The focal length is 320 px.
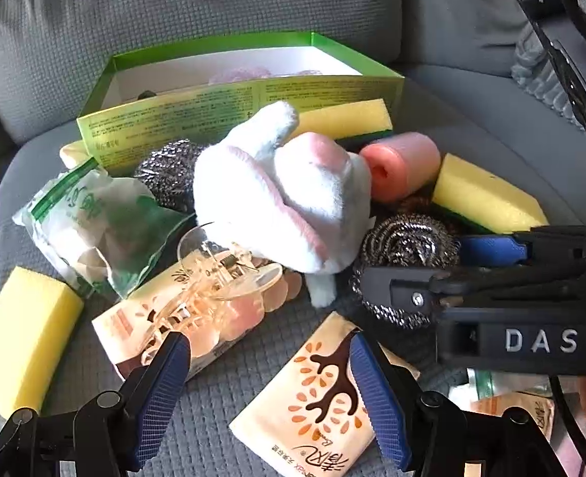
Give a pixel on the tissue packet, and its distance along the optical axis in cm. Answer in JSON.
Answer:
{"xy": [326, 413], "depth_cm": 11.8}

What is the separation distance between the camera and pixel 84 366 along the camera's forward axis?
0.141m

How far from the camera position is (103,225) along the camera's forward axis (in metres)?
0.145

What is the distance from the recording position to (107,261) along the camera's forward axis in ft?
0.471

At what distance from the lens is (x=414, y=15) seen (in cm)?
43.8

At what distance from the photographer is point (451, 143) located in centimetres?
31.9

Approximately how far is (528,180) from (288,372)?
346 millimetres

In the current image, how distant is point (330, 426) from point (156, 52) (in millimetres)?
417

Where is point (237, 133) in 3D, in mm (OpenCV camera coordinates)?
(-30, -58, 166)

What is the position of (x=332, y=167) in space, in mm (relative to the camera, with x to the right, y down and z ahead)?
(16, -28, 124)

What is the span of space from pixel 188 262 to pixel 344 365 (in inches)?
3.66

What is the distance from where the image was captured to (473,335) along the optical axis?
0.093 metres

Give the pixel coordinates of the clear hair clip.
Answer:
(223, 264)

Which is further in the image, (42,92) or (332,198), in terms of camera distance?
(42,92)

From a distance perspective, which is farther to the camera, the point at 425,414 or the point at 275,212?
the point at 275,212

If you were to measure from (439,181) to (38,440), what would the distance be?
0.249 meters

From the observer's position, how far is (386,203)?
0.206 meters

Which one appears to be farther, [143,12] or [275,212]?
[143,12]

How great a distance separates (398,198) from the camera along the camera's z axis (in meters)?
0.203
